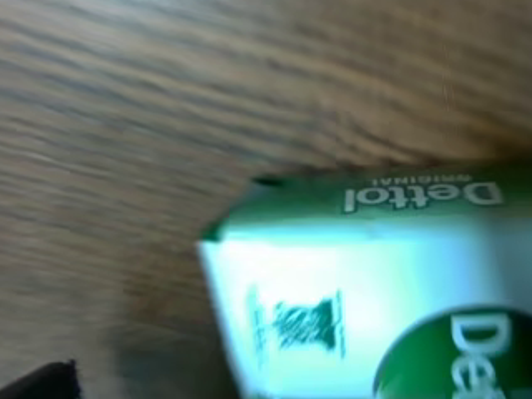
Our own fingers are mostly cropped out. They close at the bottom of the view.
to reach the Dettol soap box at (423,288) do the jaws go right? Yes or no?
yes

